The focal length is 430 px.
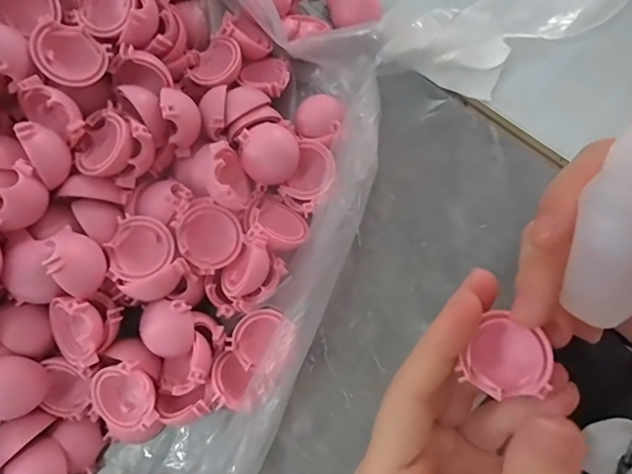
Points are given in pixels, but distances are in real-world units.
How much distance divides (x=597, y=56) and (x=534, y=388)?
0.699ft

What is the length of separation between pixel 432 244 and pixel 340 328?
66mm

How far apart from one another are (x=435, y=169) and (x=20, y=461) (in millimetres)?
243

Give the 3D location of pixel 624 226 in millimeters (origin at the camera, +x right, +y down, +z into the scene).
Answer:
(86, -3, 121)

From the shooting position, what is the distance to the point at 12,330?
7.40 inches

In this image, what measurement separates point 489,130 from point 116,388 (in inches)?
9.23

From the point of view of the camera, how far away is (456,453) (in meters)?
0.172

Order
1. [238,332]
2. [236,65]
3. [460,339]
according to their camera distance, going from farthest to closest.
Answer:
[236,65], [238,332], [460,339]

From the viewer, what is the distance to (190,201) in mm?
206

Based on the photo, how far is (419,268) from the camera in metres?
0.228

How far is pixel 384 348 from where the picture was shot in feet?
0.721

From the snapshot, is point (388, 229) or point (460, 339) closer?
point (460, 339)

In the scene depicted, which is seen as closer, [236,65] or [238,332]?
[238,332]

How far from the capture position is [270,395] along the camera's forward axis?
0.607 feet

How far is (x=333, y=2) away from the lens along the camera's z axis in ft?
0.847

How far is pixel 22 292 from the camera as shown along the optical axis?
0.602 ft

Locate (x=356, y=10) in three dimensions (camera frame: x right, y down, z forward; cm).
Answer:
(2.3, -13.0, 24.9)

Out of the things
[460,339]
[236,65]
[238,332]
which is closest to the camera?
[460,339]

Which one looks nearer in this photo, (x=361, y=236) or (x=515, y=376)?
(x=515, y=376)

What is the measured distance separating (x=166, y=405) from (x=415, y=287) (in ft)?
0.439

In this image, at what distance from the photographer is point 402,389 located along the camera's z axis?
15.2 cm

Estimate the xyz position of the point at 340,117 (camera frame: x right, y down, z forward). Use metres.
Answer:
(0.013, -0.063, 0.227)

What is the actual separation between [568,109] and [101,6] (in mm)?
258
